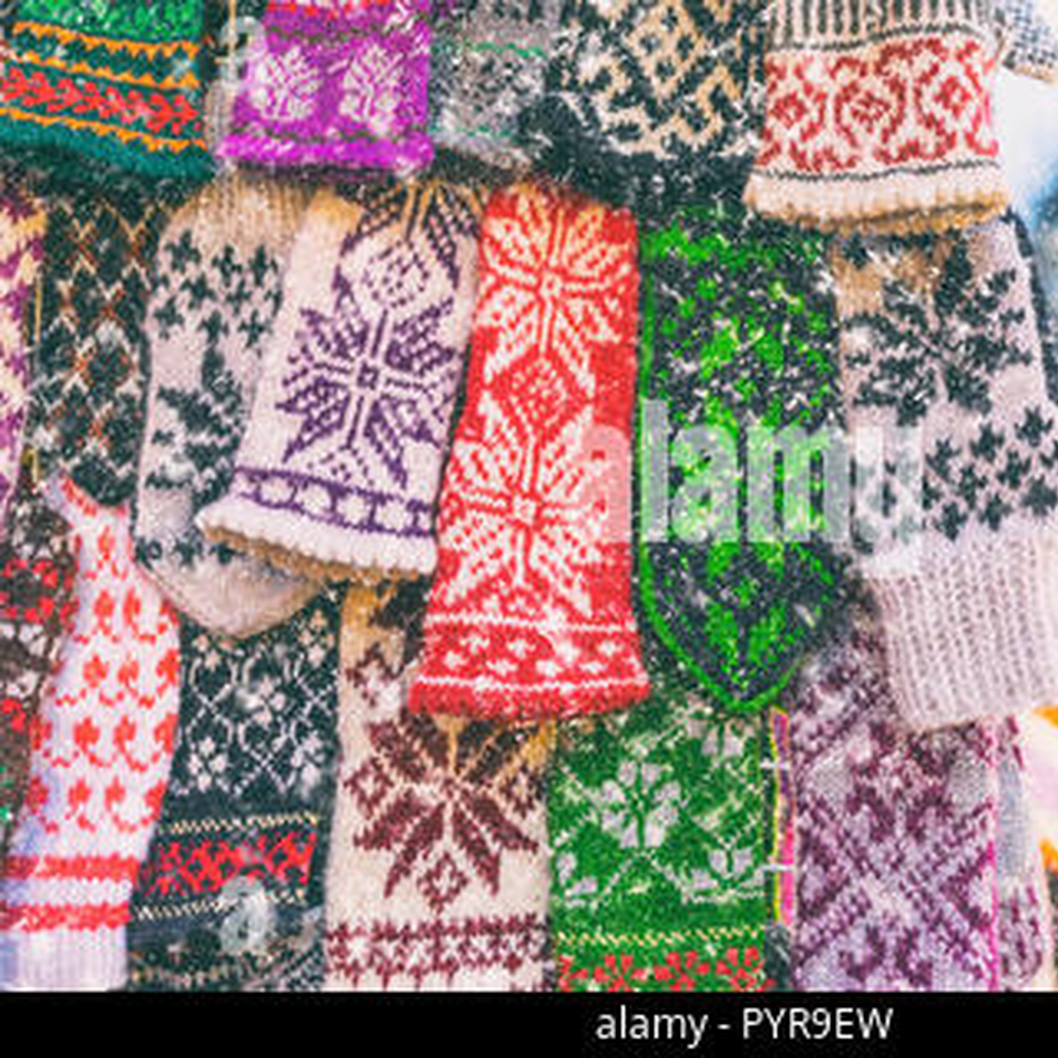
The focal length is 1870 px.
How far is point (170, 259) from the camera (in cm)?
84.8
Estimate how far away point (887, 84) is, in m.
0.818
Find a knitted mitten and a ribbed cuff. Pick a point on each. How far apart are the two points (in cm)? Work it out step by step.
Knitted mitten: pixel (543, 474), depth ≈ 83.1 cm
Ribbed cuff: pixel (980, 636), depth ≈ 82.9 cm
Offset across the image ≈ 20.7 cm
Depth offset = 83.1 - 82.9 = 0.2 cm
Straight-line distance = √(offset across the image² + depth offset²) = √(20.7² + 0.2²) = 20.7 cm
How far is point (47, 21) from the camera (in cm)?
79.8
